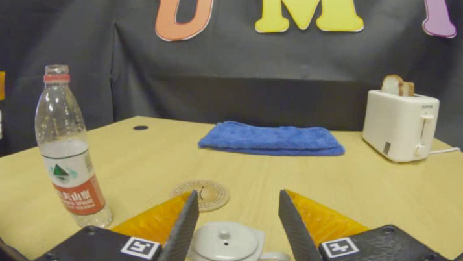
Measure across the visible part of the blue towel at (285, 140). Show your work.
Physical size ≈ 36.5 cm
Edge pixels: (205, 135), (340, 144)
Apparent size = √((340 - 205)² + (144 - 135)²) = 135 px
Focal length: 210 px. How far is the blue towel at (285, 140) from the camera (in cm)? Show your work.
Depth = focal length · physical size / apparent size = 210 · 36.5 / 135 = 56.8 cm
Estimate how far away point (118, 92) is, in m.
0.879
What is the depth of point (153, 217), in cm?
10.3
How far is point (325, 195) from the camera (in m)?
0.305
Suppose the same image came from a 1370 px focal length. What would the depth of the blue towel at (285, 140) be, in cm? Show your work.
Depth = focal length · physical size / apparent size = 1370 · 36.5 / 135 = 370.4 cm
